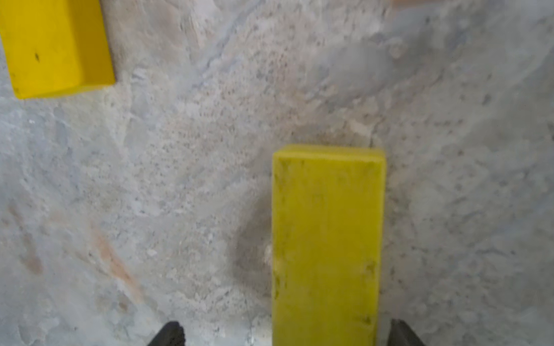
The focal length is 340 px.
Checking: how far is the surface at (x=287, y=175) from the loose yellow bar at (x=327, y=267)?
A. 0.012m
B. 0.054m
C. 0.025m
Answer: C. 0.025m
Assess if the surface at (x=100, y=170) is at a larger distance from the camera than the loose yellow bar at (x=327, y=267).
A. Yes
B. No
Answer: A. Yes
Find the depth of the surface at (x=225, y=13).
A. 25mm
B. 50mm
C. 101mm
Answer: C. 101mm
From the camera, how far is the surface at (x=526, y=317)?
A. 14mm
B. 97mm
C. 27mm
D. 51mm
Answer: B. 97mm
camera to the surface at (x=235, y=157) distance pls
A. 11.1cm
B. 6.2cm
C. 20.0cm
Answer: A. 11.1cm
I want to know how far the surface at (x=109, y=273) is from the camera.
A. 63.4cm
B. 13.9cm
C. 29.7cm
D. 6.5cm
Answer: B. 13.9cm
